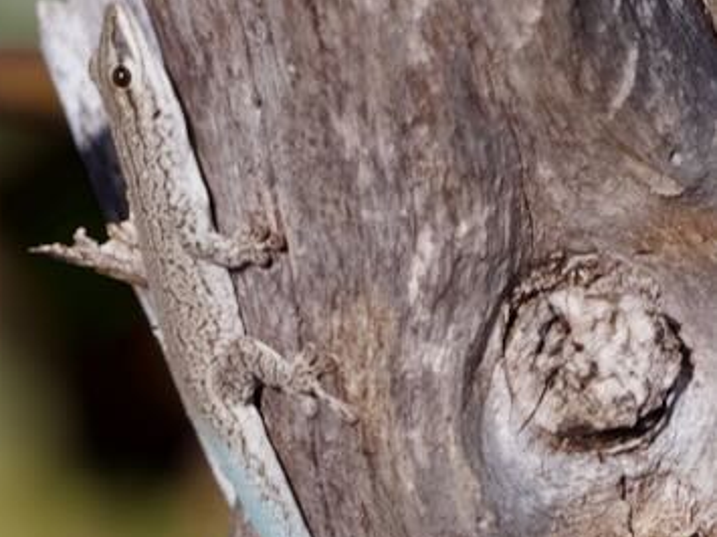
Question: Is the gecko less than 81 cm away from where the picture was taken?
Answer: yep

Question: what is distance of the wood knot at (592, 354) to the camera
(in cm)
Answer: Maybe 30.7 cm.

Question: the camera and the spot at pixel (578, 394) less than 23 cm apart?
Answer: nope

Question: Checking: how far is the spot at pixel (637, 174) from my camera right now? (in cm)
Answer: The spot at pixel (637, 174) sits about 30.7 cm away.

Question: Camera distance of the spot at pixel (297, 277)? (in cm)
Answer: Its depth is about 30.8 cm.

Question: What is the distance between the gecko at (215, 336) and the wood knot at (592, 354), measured point to point? (in cm)
Answer: About 4.4 cm, straight-line.

